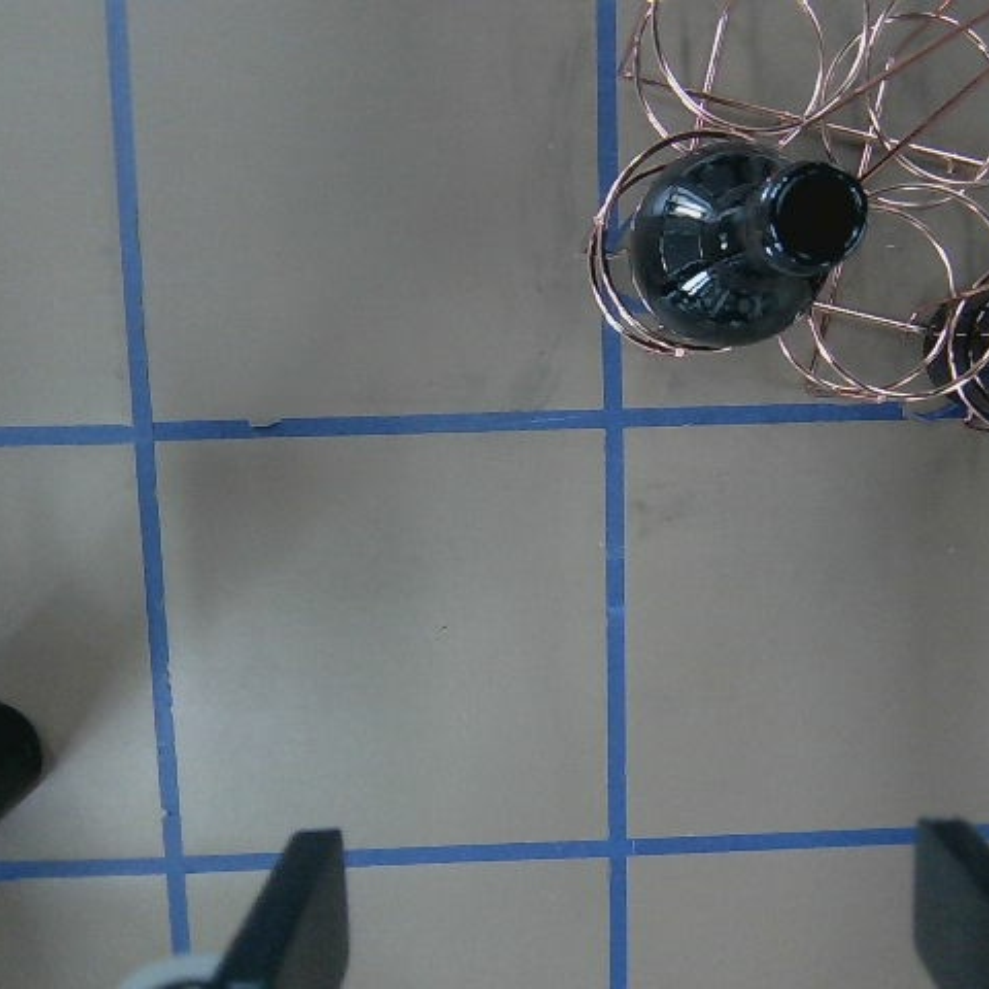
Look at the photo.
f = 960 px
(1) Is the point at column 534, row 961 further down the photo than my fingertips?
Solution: Yes.
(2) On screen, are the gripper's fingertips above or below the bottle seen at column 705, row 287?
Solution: In the photo, the gripper's fingertips are below the bottle seen at column 705, row 287.
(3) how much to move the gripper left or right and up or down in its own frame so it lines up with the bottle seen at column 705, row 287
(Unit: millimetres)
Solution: Move the gripper 40 mm to the right and 109 mm up.
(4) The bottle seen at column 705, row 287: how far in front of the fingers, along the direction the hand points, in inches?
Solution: Looks like 7.1 in.
